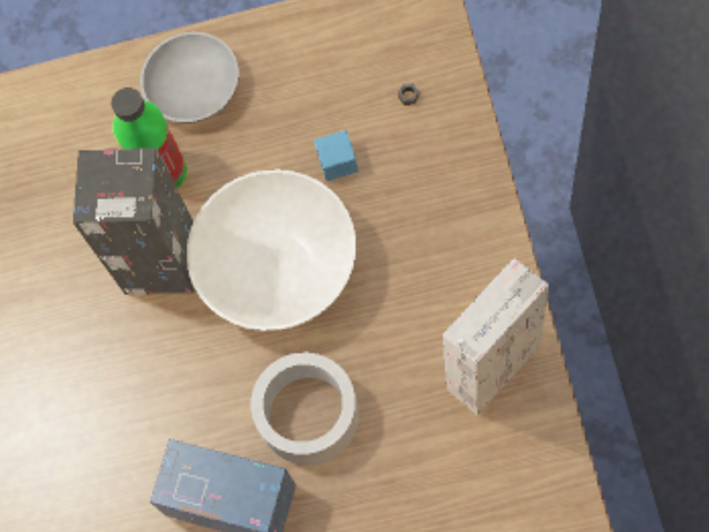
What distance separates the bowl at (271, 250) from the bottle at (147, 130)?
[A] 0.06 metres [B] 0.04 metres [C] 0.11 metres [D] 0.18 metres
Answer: D
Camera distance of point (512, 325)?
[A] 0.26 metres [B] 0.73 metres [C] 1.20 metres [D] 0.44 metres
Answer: C
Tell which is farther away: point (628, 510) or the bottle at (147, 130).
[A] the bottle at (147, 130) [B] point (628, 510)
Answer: B
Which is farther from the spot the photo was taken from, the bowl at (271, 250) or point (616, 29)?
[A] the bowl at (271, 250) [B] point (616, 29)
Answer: B
